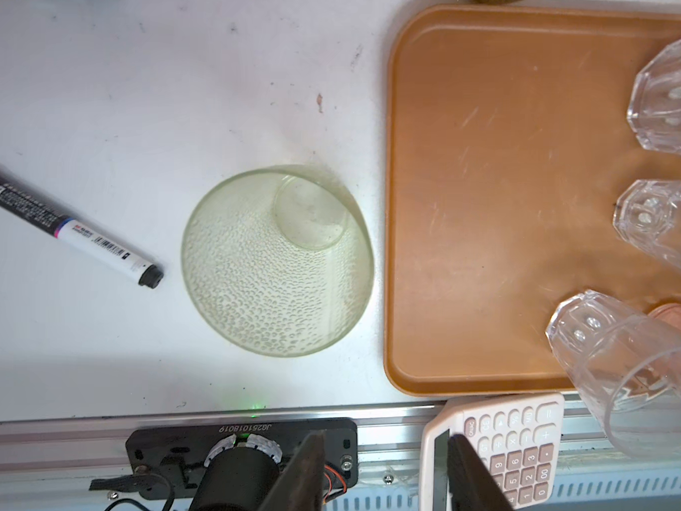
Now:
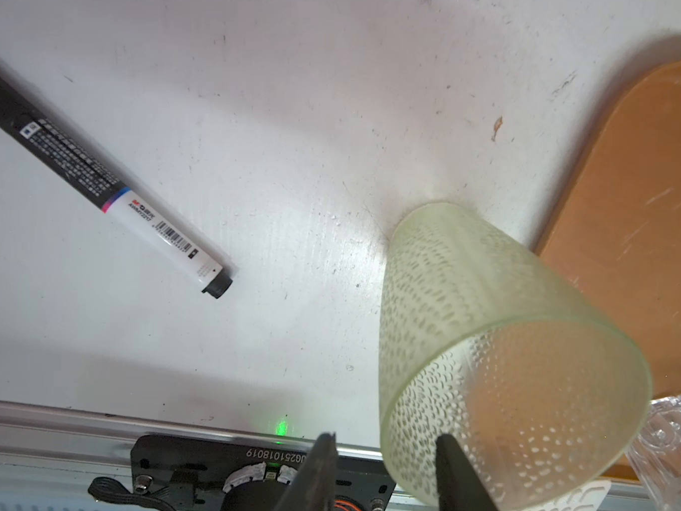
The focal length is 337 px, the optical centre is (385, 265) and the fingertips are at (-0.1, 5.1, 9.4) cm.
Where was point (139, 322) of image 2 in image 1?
[106, 326]
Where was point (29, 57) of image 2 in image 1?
out of view
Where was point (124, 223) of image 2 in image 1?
[71, 242]
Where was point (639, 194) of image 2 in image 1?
[452, 120]
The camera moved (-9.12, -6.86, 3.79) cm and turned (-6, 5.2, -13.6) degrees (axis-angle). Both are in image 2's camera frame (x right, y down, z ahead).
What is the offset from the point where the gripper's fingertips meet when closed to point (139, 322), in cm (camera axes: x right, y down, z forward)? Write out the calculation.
Same point in image 1: (106, 326)
Lens distortion: small
Without the rotation = (106, 326) rotated by (6, -5.2, 13.6) degrees = (48, 218)
Disparity in y = 218 - 322 = -104 px
Pixels from centre = 218 - 265 = -47 px
Depth = (focal length * move down - pixels from centre * move ahead) / disparity = (337 * (-6.86) - (-47) * 3.79) / (-104) = (-2311.82 - (-178.13)) / (-104) = -2133.69 / (-104) = 20.5 cm
Right of the camera: about -15.0 cm
Down from the camera: about 3.3 cm
From the fingertips = (right, down, depth) - fingertips = (-15.0, 3.3, 20.5) - (-0.1, 5.1, 9.4) = (-14.9, -1.8, 11.1) cm
Would closing now pinch that exact spot? no
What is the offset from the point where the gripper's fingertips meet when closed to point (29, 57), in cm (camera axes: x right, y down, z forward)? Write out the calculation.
Same point in image 1: out of view, so can't triangulate
Depth: about 14.4 cm
Right of the camera: about -15.3 cm
Down from the camera: about -8.3 cm
From the fingertips = (right, down, depth) - fingertips = (-15.3, -8.3, 14.4) - (-0.1, 5.1, 9.4) = (-15.2, -13.4, 5.0) cm
Would closing now pinch that exact spot? no
